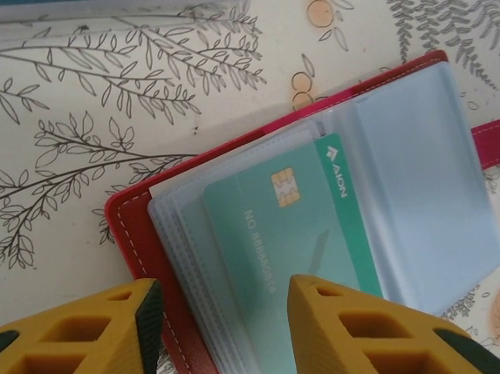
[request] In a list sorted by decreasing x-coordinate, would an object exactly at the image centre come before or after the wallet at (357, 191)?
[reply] After.
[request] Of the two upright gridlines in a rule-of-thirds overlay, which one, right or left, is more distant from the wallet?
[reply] Left.
